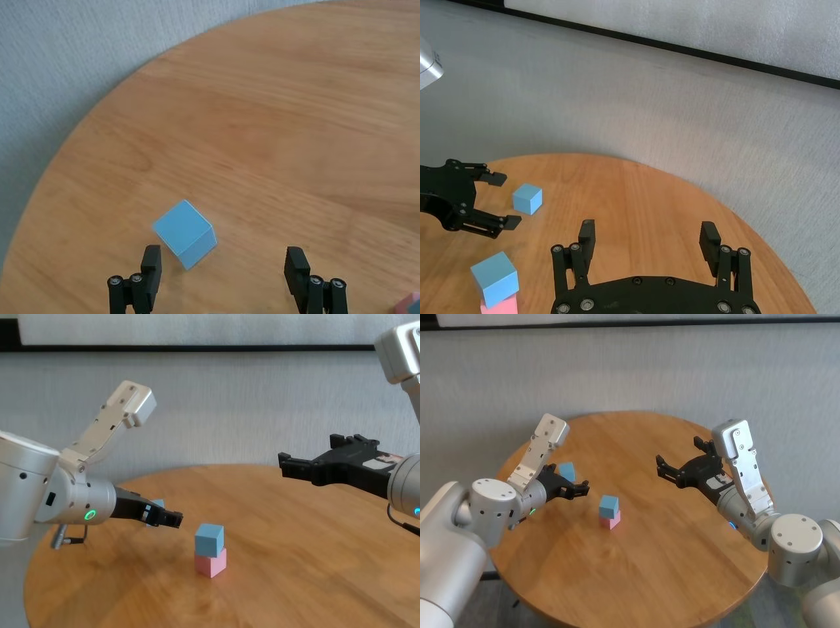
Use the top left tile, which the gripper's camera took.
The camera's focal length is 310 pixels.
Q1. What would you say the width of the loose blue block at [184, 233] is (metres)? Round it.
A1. 0.03 m

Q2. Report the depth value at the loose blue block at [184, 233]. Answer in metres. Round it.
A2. 0.21 m

